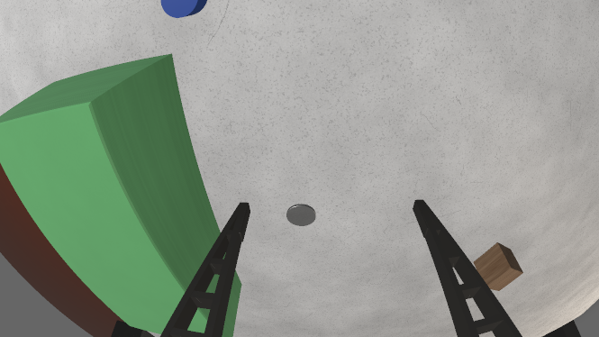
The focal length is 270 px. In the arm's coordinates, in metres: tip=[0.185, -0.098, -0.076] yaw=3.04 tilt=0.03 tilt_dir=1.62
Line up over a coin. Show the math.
Coin: pixel (301, 214)
Spot straight below the gripper: (332, 198)
Offset right in the picture ~ -0.020 m
Offset up in the picture ~ -0.013 m
Picture right, in the arm's axes = (cos(yaw), sin(yaw)) = (cos(3.04), sin(3.04)) = (-0.995, 0.101)
Picture up, in the arm's axes = (-sin(yaw), cos(yaw)) = (-0.101, -0.995)
Move = offset right * picture right + offset up * picture up = -0.020 * (-0.995, 0.101) + (-0.013) * (-0.101, -0.995) = (0.021, 0.011) m
New position = tip + move = (0.185, -0.098) + (0.021, 0.011) = (0.206, -0.087) m
Length of the move = sqrt(0.021**2 + 0.011**2) = 0.024 m
Lined up already (within 0.02 m)? 0.024 >= 0.02, so no
